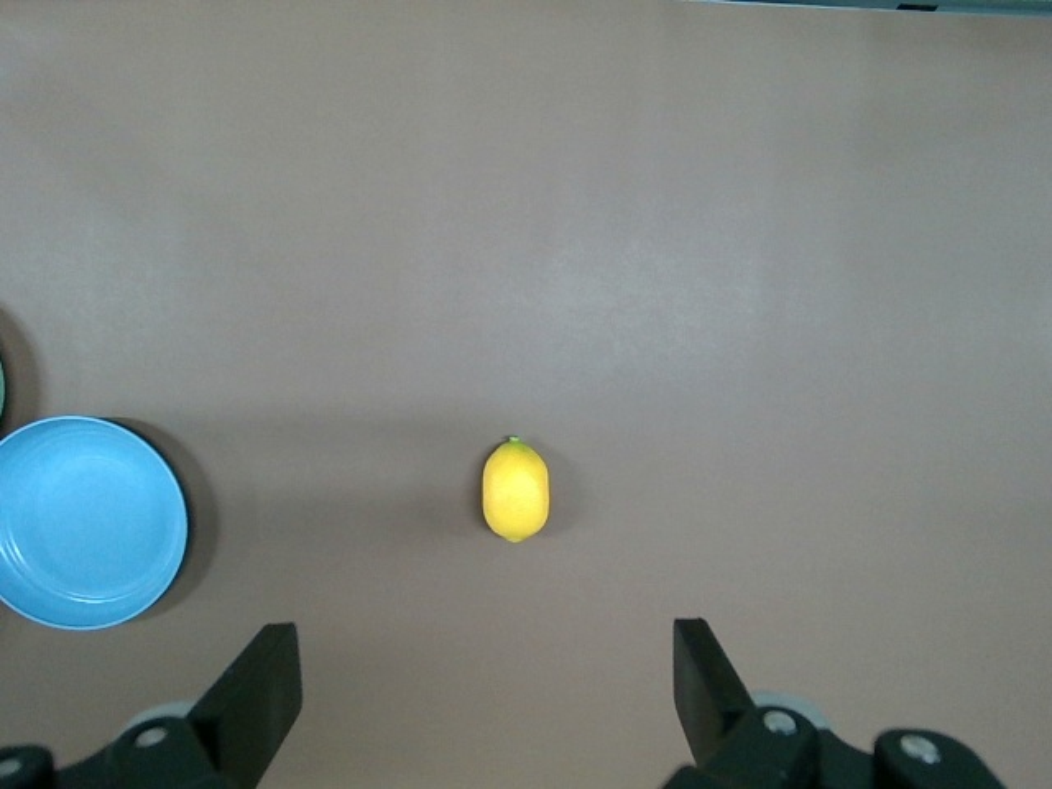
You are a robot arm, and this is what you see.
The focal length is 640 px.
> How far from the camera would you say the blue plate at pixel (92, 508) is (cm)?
Around 59.6cm.
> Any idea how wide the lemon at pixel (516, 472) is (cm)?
My estimate is 5.8cm.
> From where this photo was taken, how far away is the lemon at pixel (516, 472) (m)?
That's 0.550m.
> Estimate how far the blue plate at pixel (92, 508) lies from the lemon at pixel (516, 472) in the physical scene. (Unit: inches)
Best guess: 16.0in.
